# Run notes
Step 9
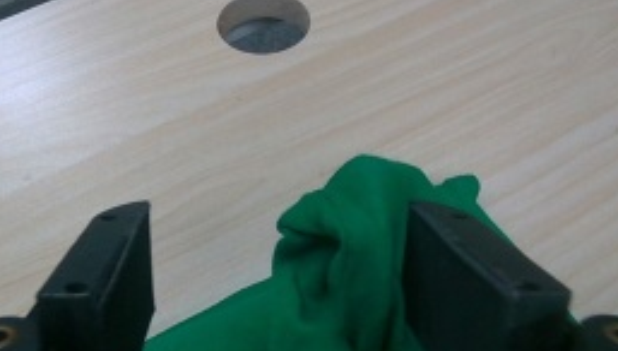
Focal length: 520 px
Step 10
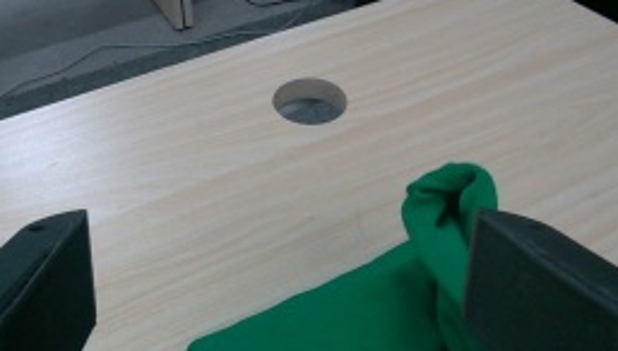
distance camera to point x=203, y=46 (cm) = 162.5
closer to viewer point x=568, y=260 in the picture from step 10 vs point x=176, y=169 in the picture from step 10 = point x=568, y=260 in the picture from step 10
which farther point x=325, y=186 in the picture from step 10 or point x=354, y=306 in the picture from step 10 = point x=325, y=186 in the picture from step 10
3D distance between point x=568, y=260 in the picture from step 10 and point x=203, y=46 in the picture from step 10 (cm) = 164.2
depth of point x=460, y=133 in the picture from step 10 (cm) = 34.4
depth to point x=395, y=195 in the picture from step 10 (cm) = 30.5
